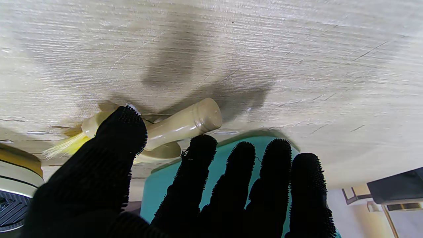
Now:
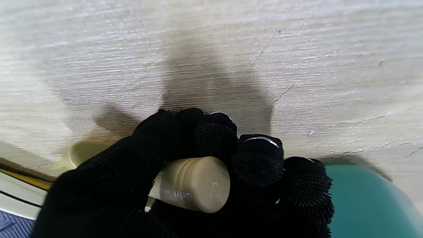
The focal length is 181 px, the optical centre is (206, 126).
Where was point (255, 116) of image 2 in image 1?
[206, 90]
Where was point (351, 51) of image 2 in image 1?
[282, 49]
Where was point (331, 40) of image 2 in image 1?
[269, 38]
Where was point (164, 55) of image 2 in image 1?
[127, 21]
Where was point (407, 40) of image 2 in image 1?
[319, 48]
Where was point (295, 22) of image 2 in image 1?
[245, 17]
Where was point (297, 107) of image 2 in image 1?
[240, 87]
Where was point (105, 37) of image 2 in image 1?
out of view
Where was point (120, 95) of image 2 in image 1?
[73, 53]
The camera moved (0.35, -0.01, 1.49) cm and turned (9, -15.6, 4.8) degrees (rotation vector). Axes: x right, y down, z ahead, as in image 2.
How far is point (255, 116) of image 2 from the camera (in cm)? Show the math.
Same point in image 1: (206, 90)
Lens distortion: small
Corrected for the turn = (206, 90) rotated by (-9, 15.6, -4.8) degrees = (254, 116)
Shift in x = 254 - 255 = -1 px, too small to triangulate
Depth by eye ≈ 10.8 cm
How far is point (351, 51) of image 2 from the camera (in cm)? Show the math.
Same point in image 1: (282, 49)
Lens distortion: small
Corrected for the turn = (282, 49) rotated by (-9, 15.6, -4.8) degrees = (335, 63)
Shift in x = 335 - 351 = -16 px
Pixels from centre = 335 - 206 = 129 px
Depth = (focal length × move right - pixels from centre × move ahead) / shift = (181 × 0.35 - 129 × 1.49) / (-16) = (63.35 - 192.21) / (-16) = -128.86 / (-16) = 8.1 cm
